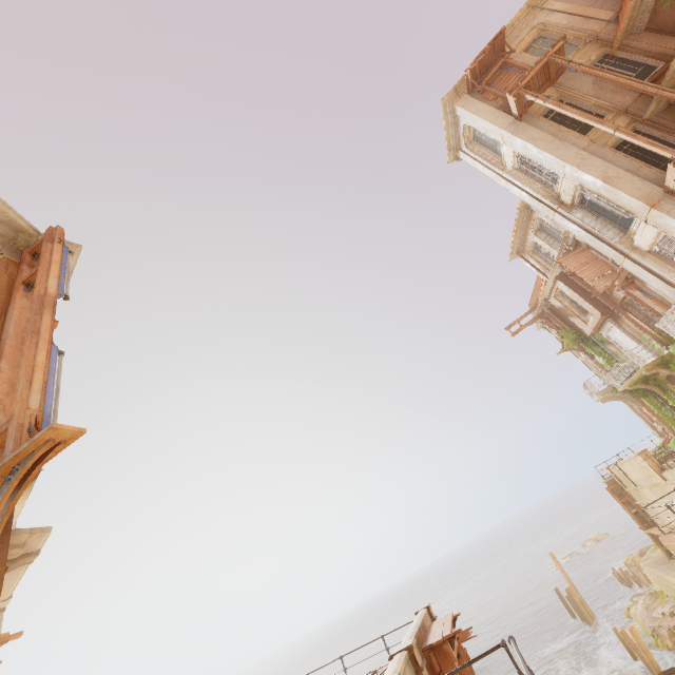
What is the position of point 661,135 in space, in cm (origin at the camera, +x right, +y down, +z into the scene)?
(1227, -764, 1277)

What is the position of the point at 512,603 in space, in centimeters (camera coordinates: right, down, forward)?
(2688, 4101, 5197)

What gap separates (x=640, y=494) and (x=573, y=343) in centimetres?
1064

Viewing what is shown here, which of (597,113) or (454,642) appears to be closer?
(454,642)

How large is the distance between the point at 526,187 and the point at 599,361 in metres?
15.4

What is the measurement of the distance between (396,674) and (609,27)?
23.5 meters

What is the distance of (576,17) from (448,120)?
6514 mm

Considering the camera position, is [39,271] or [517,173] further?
[517,173]

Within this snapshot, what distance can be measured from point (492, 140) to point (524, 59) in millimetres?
3597

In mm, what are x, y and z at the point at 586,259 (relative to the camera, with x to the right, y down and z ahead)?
(15405, -4788, 20844)

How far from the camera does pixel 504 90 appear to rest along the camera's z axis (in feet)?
57.8

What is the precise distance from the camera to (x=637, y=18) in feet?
44.5

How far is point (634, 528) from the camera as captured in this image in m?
55.6

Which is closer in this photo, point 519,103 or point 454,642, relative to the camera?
point 454,642

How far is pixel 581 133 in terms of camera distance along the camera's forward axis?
578 inches

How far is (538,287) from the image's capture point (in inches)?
1158

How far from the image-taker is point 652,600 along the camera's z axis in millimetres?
21469

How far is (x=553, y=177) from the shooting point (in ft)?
52.4

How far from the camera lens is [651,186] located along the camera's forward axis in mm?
12188

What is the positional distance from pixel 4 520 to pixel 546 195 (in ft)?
68.7

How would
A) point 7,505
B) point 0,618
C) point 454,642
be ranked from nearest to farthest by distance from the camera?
point 7,505, point 454,642, point 0,618

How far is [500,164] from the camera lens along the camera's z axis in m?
18.5

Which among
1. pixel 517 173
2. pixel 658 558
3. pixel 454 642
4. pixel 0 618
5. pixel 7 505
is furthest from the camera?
pixel 658 558
